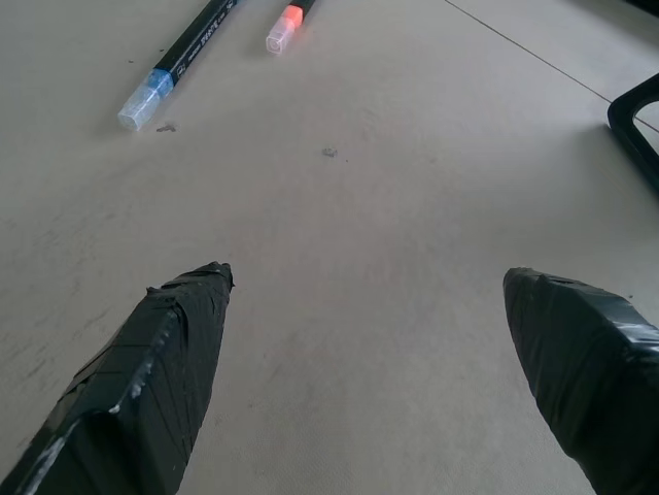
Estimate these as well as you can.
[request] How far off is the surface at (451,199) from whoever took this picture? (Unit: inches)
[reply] 7.1 in
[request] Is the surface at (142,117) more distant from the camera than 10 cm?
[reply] Yes
